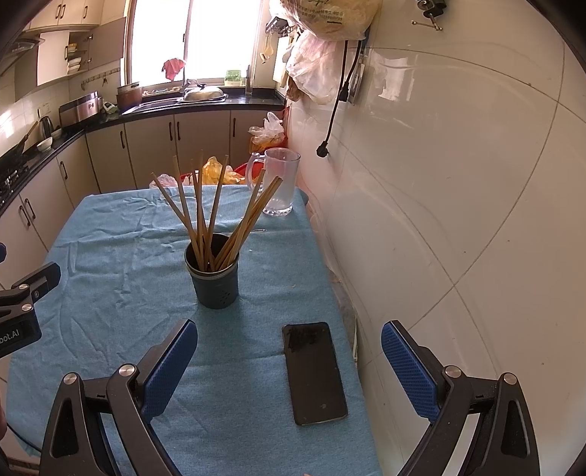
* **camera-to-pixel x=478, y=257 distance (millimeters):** 235
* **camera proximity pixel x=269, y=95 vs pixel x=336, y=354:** pixel x=336, y=354
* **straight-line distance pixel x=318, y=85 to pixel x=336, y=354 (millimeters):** 682
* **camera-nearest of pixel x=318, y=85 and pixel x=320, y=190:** pixel x=318, y=85
